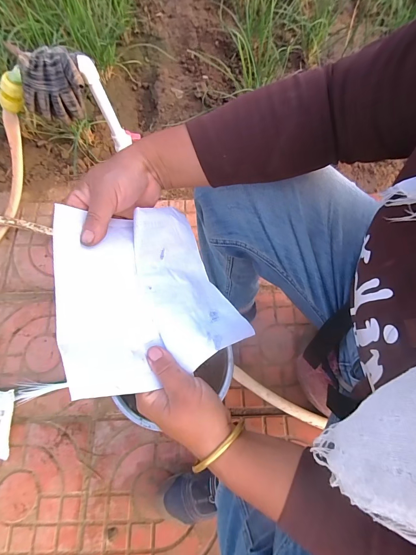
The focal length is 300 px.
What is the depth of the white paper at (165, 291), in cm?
32.1
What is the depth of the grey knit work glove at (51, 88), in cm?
61.9
